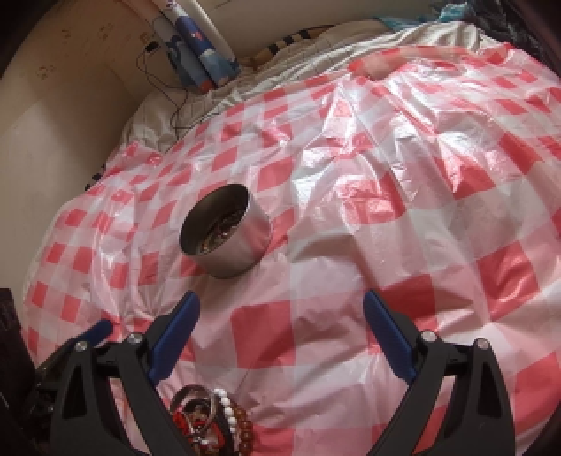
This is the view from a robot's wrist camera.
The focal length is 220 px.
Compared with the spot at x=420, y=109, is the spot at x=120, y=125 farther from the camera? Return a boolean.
True
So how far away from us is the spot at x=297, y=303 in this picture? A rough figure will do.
Somewhere near 16 centimeters.
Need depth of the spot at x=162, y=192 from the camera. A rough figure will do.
40 centimeters from the camera.
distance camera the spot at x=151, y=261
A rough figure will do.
30 centimeters from the camera.
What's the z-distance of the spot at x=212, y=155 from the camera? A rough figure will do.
42 centimeters, roughly.
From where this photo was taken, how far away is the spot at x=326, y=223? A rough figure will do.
The depth is 18 centimeters.
